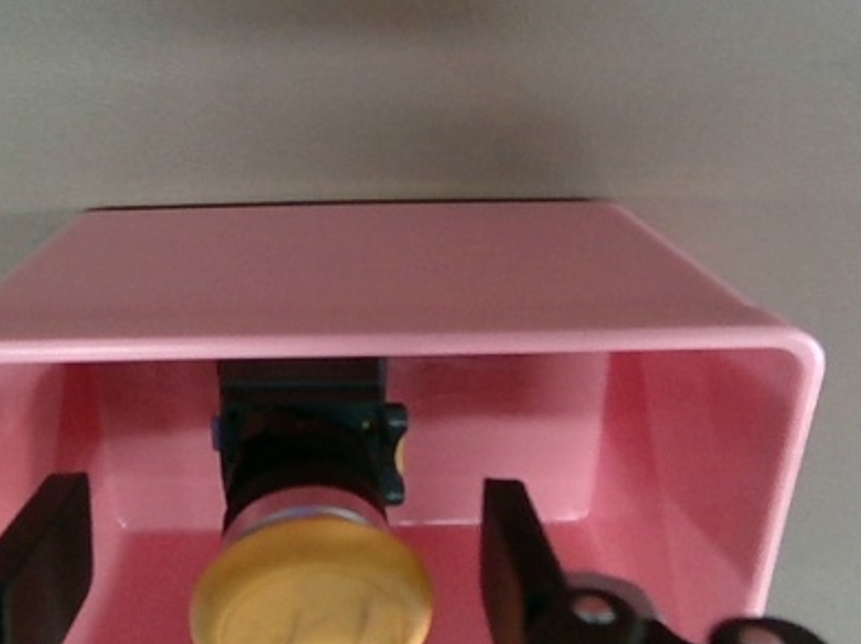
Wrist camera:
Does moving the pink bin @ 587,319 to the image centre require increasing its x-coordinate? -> no
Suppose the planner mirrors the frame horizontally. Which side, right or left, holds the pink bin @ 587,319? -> left
